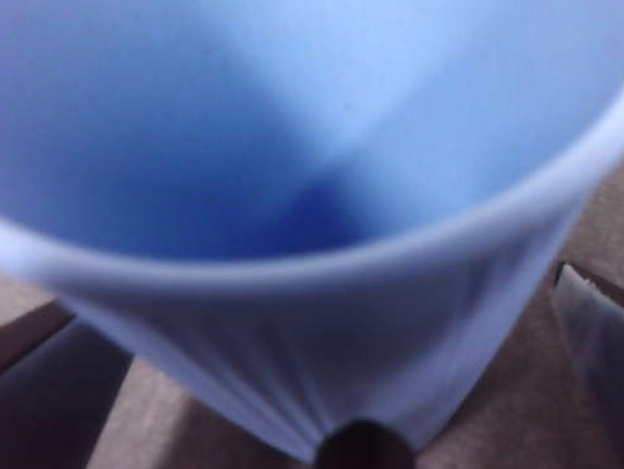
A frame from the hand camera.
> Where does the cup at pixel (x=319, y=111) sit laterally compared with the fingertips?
8 mm left
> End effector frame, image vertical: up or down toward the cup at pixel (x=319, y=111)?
up
